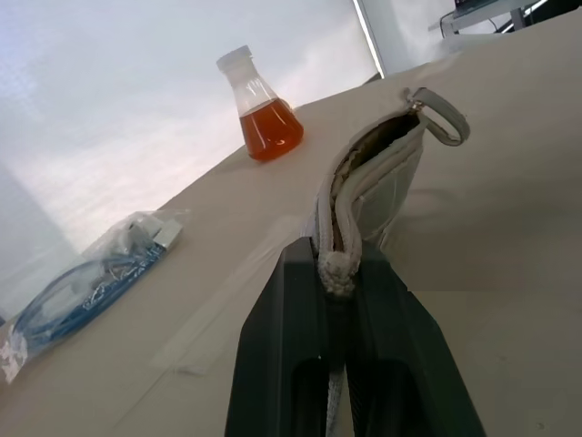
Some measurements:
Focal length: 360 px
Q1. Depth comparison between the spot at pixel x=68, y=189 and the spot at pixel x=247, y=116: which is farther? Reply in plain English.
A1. Measured from the camera, the farther of the spot at pixel x=68, y=189 and the spot at pixel x=247, y=116 is the spot at pixel x=68, y=189.

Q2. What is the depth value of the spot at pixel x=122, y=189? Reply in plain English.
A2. Relative to the camera, the spot at pixel x=122, y=189 sits at a depth of 29.4 inches.

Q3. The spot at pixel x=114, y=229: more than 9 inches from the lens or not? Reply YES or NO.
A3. YES

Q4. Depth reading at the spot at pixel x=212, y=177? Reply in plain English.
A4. Along the camera's viewing axis, the spot at pixel x=212, y=177 is 25.5 inches out.

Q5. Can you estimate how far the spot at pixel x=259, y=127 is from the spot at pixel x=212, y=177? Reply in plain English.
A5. The segment joining the spot at pixel x=212, y=177 and the spot at pixel x=259, y=127 has a length of 6.1 inches.

